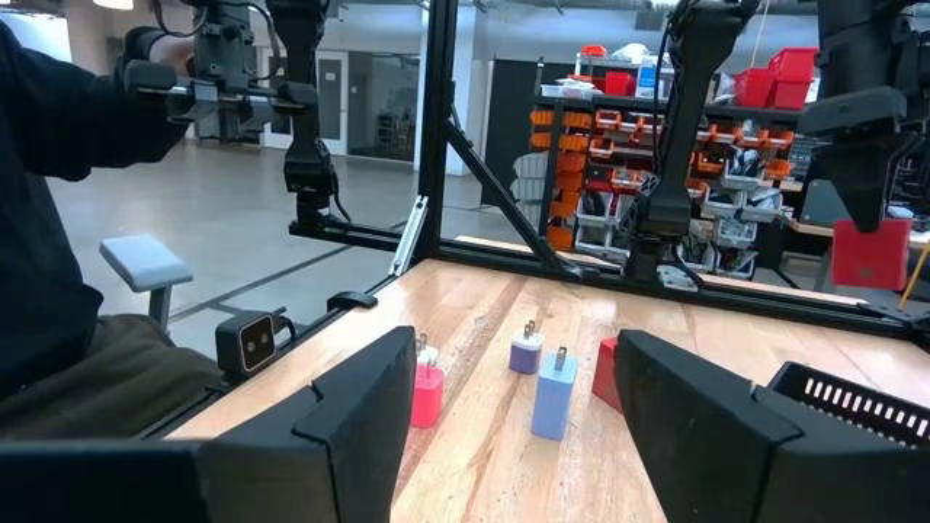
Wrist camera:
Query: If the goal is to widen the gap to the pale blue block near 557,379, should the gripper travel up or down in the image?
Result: up
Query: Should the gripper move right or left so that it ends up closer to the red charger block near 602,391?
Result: right
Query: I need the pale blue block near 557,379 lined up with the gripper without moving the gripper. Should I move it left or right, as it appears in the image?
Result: left
